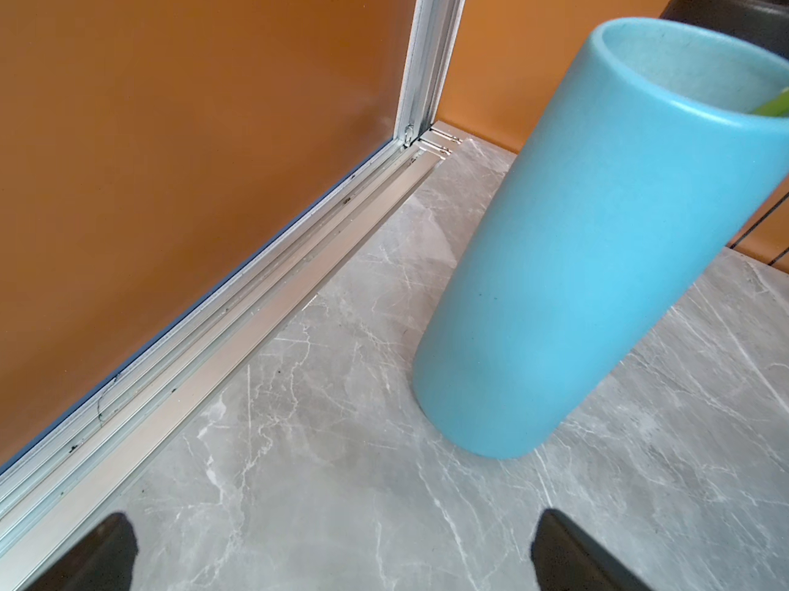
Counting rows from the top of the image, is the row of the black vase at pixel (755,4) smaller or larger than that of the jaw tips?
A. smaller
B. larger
A
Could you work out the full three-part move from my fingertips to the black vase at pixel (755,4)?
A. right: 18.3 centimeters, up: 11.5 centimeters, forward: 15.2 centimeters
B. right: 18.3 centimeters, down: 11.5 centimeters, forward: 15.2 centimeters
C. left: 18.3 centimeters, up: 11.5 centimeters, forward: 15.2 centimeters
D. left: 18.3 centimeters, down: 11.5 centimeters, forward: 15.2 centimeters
A
